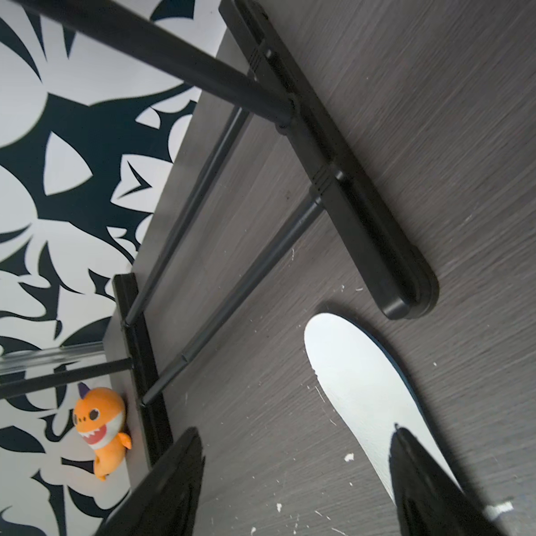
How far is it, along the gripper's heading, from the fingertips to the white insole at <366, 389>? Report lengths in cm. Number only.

12.1

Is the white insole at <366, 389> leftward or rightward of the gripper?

right

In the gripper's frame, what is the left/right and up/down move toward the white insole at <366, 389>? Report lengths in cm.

right: 5.3 and down: 10.7

